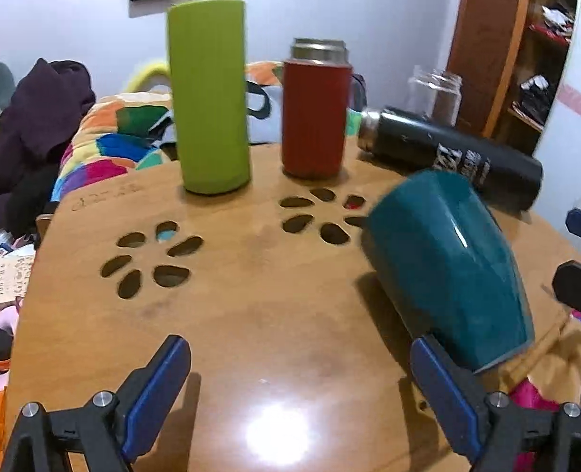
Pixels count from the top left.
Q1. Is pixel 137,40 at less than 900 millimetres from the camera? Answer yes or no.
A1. No.

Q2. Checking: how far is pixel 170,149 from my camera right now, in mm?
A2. Around 492 millimetres.

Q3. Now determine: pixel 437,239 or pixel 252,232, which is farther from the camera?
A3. Pixel 252,232.

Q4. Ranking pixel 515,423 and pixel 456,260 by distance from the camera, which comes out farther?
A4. Pixel 456,260.

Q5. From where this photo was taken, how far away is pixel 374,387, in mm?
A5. Around 120 millimetres.

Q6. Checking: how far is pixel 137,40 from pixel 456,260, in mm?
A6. Around 1775 millimetres.

